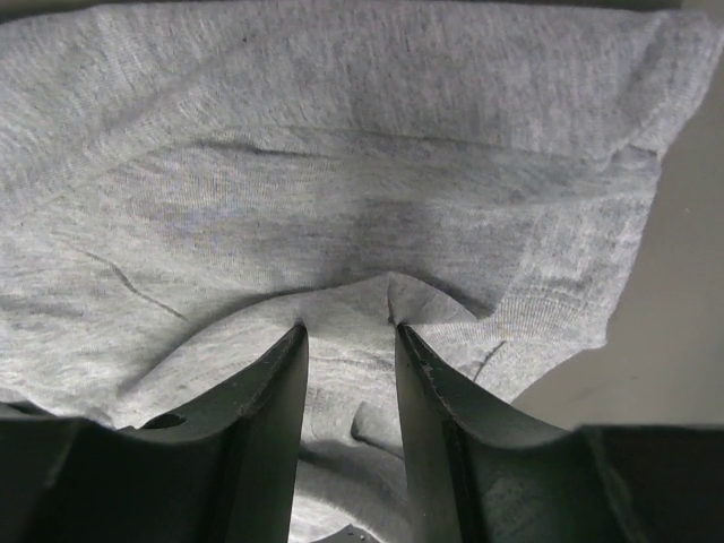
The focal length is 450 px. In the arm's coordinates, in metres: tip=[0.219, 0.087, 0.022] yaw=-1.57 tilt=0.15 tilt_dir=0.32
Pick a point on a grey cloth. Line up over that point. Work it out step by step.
Grey cloth: pixel (230, 172)
Spot straight below the gripper: (351, 332)
Gap right in the picture ~ -0.030 m
Gap up in the picture ~ 0.061 m
Picture right, in the arm's axes = (cos(yaw), sin(yaw)) = (cos(-1.57), sin(-1.57)) = (0.001, -1.000)
Picture up, in the arm's axes = (-sin(yaw), cos(yaw)) = (1.000, 0.001)
Move = gap right * picture right + gap up * picture up = -0.030 * (0.001, -1.000) + 0.061 * (1.000, 0.001) = (0.061, 0.030) m
Goal = tip + move = (0.219, 0.087) + (0.061, 0.030) = (0.280, 0.117) m
Distance to move = sqrt(0.061**2 + 0.030**2) = 0.068 m
Lined up to begin with (within 0.02 m)? 0.068 >= 0.02, so no
